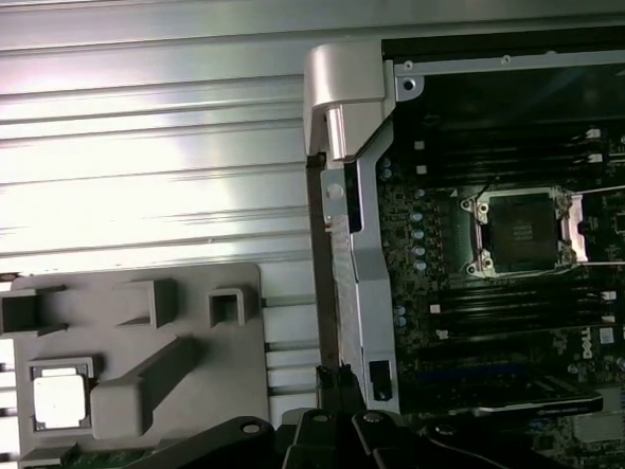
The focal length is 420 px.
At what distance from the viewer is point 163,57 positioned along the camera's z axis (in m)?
0.377

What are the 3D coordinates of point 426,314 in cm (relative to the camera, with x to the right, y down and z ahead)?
(9.6, 6.8, 35.2)

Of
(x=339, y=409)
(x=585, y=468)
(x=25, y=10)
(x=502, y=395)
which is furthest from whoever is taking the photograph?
(x=25, y=10)

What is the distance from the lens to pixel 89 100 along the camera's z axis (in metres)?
0.375

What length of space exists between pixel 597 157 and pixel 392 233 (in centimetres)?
18.0

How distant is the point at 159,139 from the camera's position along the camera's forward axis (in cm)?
37.4

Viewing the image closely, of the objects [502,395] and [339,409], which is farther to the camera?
[502,395]

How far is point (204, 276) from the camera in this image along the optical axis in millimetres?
365

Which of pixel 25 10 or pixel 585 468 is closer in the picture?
pixel 585 468

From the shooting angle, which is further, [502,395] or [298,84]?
[298,84]

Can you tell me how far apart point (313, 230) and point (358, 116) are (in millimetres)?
157

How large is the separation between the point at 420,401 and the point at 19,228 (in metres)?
0.370

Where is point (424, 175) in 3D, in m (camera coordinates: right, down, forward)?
(0.094, -0.050, 0.354)

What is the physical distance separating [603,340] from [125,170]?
44.4 cm

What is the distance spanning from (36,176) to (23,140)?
3.5 cm

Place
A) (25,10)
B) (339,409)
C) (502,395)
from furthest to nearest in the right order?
(25,10) > (502,395) > (339,409)

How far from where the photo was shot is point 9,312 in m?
0.330

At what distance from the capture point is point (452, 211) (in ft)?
1.176

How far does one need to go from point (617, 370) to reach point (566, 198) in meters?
0.156

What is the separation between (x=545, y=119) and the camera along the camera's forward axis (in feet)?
1.147

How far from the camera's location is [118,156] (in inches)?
14.71

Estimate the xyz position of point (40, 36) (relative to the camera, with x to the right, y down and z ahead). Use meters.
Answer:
(-0.244, -0.178, 0.377)

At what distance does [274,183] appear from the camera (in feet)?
1.229
